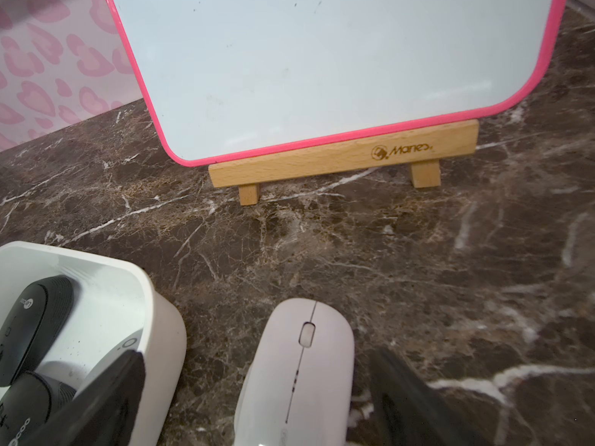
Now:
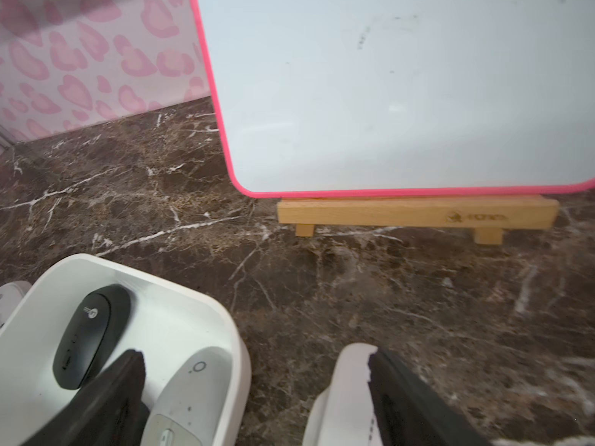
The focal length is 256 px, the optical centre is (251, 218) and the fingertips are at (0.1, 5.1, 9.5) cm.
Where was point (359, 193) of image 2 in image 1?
[290, 146]
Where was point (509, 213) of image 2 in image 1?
[432, 141]
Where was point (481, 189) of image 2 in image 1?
[406, 124]
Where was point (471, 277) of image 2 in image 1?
[411, 221]
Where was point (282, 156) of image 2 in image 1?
[209, 117]
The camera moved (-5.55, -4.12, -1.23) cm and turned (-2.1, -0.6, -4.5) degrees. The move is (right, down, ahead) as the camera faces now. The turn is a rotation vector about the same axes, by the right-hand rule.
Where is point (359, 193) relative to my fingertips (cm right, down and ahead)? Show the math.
Same point in image 1: (290, 146)
Lens distortion: small
Corrected for the turn = (290, 146) rotated by (2.1, 0.6, 4.5) degrees = (299, 139)
Disparity in x = 299 - 359 = -60 px
Pixels from centre = 299 - 251 = 48 px
Depth = (focal length * move right - pixels from centre * move ahead) / disparity = (256 * (-5.55) - 48 * (-1.23)) / (-60) = (-1420.8 - (-59.04)) / (-60) = -1361.76 / (-60) = 22.7 cm
Right of the camera = (x - centre x) * depth / focal length = (359 - 251) * 22.7 / 256 = 9.6 cm
Down from the camera = (y - centre y) * depth / focal length = (193 - 218) * 22.7 / 256 = -2.2 cm
Offset = (right, down, depth) - fingertips = (9.6, -2.2, 22.7) - (0.1, 5.1, 9.5) = (9.5, -7.3, 13.2) cm
Would the fingertips close on that exact spot? no
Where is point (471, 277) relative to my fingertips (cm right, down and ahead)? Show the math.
Same point in image 1: (411, 221)
Lens distortion: small
Corrected for the turn = (411, 221) rotated by (2.1, 0.6, 4.5) degrees = (414, 224)
Disparity in x = 414 - 471 = -57 px
Pixels from centre = 414 - 251 = 163 px
Depth = (focal length * move right - pixels from centre * move ahead) / disparity = (256 * (-5.55) - 163 * (-1.23)) / (-57) = (-1420.8 - (-200.49)) / (-57) = -1220.31 / (-57) = 21.4 cm
Right of the camera ~ 18.4 cm
Down from the camera ~ 4.6 cm
Offset = (right, down, depth) - fingertips = (18.4, 4.6, 21.4) - (0.1, 5.1, 9.5) = (18.3, -0.5, 11.9) cm
Would the fingertips close on that exact spot? no
